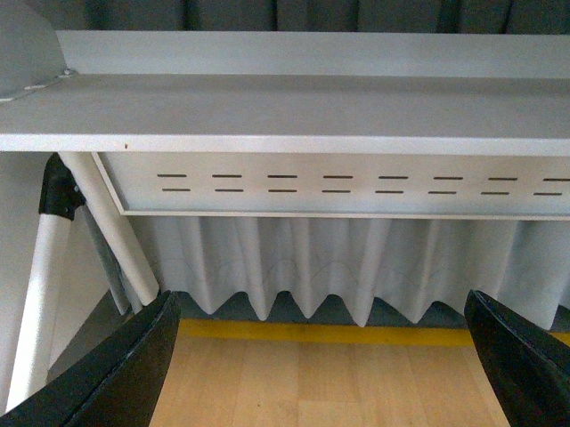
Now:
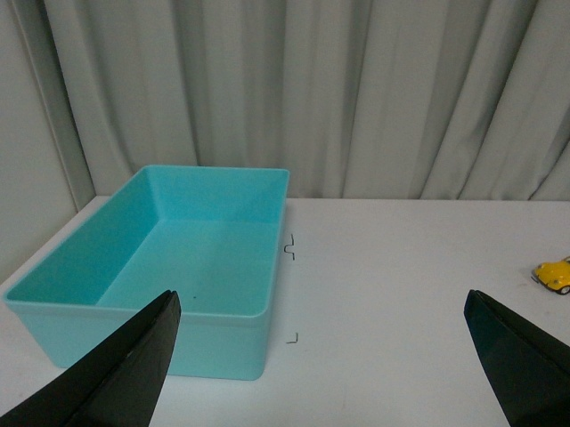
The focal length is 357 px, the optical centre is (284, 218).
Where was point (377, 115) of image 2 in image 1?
hidden
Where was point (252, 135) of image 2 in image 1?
hidden
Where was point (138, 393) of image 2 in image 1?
on the gripper
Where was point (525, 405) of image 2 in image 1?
on the gripper
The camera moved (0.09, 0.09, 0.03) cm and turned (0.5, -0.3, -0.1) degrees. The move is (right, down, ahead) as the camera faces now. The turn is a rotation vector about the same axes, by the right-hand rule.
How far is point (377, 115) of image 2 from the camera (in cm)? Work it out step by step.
Same point in image 1: hidden, so can't triangulate
Estimated depth ≈ 57.2 cm
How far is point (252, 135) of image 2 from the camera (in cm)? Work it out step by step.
Same point in image 1: hidden, so can't triangulate
Estimated depth ≈ 60.0 cm
